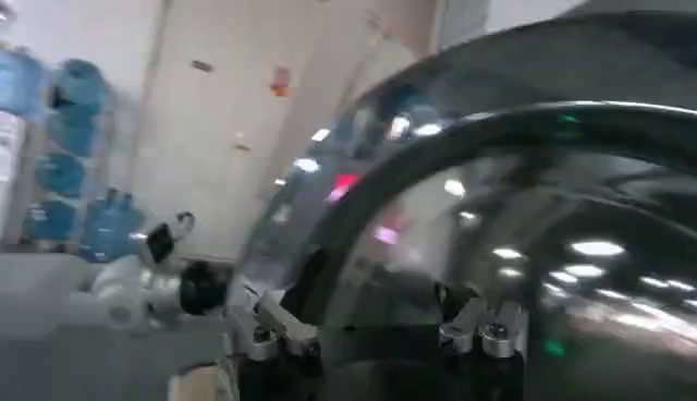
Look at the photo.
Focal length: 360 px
The z-distance from the camera to point (490, 24) is 1.73 m.
